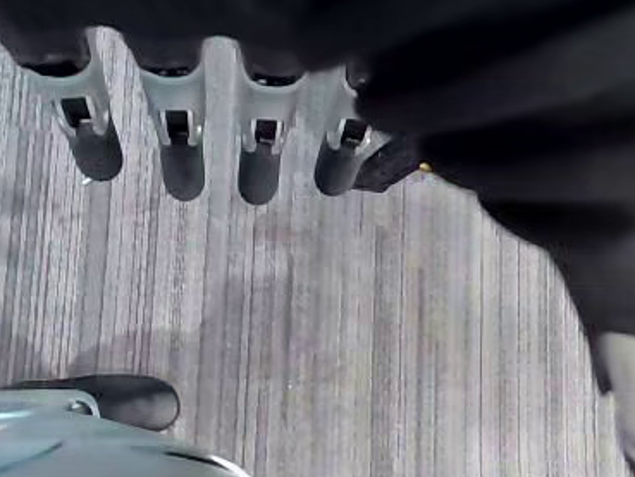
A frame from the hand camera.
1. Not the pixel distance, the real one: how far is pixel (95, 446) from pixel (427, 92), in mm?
139 millimeters.
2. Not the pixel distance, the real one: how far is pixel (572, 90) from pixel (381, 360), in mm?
628 millimeters.
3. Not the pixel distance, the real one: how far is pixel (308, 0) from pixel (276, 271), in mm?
585 millimeters.
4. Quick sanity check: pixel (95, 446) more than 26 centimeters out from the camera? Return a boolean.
False
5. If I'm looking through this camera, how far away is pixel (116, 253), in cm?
59.9 centimeters.
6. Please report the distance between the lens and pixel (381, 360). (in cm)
67.0 centimeters.
